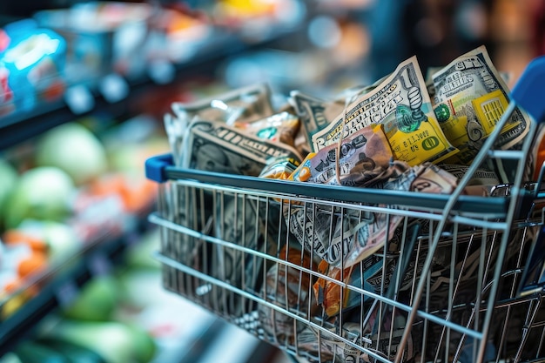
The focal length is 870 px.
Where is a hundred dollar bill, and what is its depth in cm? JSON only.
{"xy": [394, 117], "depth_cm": 84.3}
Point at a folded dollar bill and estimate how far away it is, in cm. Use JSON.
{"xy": [361, 225], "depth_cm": 78.5}
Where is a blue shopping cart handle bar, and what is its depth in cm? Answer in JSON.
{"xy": [328, 191], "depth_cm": 78.7}
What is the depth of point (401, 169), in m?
0.773
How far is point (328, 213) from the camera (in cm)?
81.1
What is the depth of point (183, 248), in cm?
100.1
